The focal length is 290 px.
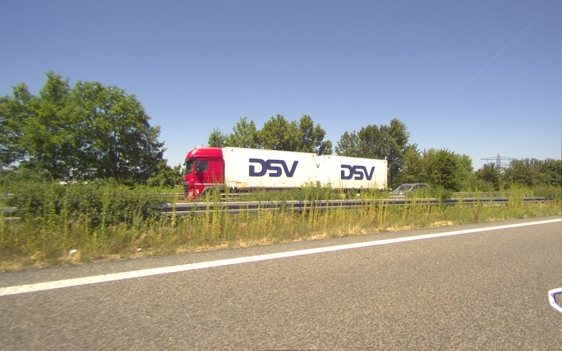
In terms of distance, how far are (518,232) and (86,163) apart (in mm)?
29558

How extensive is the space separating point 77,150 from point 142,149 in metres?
5.39

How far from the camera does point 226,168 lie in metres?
20.1

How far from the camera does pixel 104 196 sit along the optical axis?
20.4 feet

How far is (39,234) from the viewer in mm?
5579

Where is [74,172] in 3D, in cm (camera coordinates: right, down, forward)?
(-1782, -46, 2466)

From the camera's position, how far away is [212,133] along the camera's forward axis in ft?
107

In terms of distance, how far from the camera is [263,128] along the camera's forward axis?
3672cm

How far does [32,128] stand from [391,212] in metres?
27.5

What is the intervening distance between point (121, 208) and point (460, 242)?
7914mm

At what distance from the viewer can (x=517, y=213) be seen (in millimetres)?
13242

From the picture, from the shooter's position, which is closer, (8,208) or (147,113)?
(8,208)

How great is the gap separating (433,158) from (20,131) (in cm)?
5400

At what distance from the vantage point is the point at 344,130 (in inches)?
1603

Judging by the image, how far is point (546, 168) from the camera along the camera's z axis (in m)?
76.9

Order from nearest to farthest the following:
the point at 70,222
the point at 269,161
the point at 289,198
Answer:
1. the point at 70,222
2. the point at 289,198
3. the point at 269,161

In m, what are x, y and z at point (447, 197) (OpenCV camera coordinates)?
(7.37, 0.85, 12.94)

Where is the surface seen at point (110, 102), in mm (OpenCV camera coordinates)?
(-15207, -6395, 25404)

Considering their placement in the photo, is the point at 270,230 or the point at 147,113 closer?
the point at 270,230

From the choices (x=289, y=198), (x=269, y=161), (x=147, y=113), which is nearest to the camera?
(x=289, y=198)

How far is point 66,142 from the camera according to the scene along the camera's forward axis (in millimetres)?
25234

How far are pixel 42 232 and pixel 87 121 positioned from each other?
23.6 metres

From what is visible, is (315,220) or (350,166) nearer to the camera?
(315,220)
